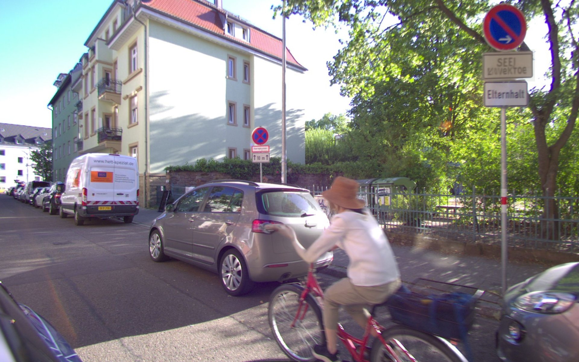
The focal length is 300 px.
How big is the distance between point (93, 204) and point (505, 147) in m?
13.6

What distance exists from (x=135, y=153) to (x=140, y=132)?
1944 millimetres

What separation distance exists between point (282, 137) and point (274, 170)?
10512 mm

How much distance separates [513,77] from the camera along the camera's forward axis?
3.82 metres

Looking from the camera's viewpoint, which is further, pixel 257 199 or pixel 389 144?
pixel 389 144

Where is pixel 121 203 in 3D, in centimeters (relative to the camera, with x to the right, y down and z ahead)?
(-633, 88, 1164)

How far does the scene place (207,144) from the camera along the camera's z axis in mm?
20684

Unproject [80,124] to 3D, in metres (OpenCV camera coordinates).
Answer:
(-21.21, -5.63, 31.18)

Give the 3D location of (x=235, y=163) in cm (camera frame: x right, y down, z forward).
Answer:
(-301, -101, 1825)

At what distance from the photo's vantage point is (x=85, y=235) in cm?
885

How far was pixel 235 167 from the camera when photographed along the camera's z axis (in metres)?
18.2

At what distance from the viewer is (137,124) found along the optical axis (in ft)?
63.1

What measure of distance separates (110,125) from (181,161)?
834 cm

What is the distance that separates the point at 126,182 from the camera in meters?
11.9

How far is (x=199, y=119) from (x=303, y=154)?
10213mm

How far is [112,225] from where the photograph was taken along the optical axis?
11639mm

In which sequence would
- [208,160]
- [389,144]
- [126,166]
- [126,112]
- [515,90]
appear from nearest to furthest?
1. [515,90]
2. [126,166]
3. [389,144]
4. [208,160]
5. [126,112]

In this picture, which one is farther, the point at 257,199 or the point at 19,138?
the point at 19,138

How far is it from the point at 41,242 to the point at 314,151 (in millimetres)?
24044

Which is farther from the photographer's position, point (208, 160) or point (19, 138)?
point (19, 138)

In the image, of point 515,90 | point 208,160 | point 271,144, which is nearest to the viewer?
point 515,90

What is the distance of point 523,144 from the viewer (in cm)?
701

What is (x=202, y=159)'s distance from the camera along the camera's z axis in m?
20.4
